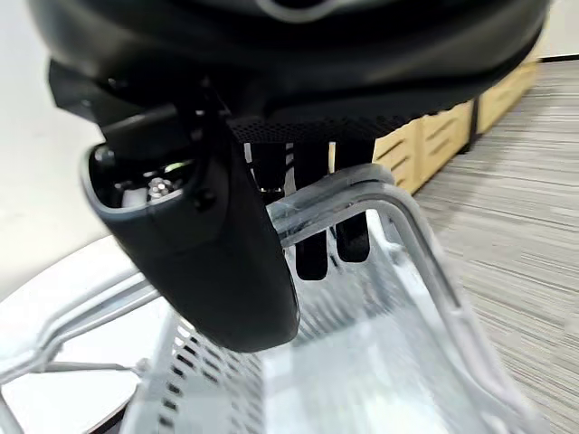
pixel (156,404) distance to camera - 24.3 cm
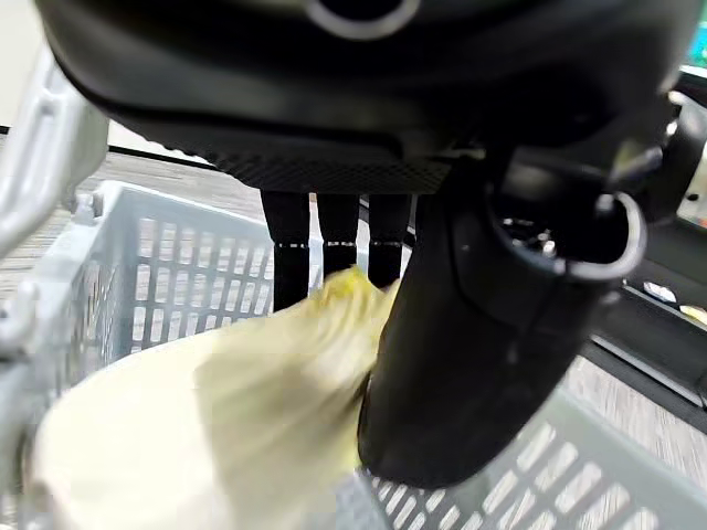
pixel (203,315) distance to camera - 29.4 cm
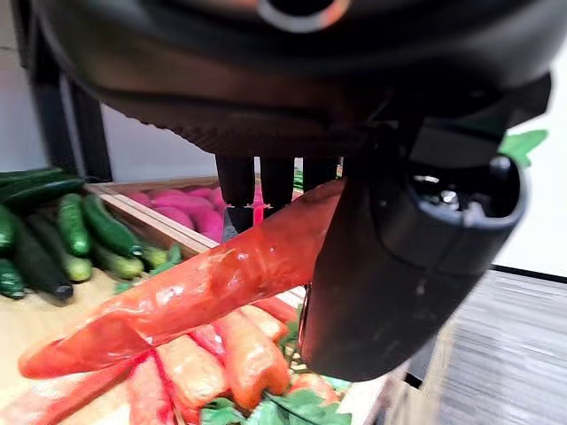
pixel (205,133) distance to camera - 6.7 cm
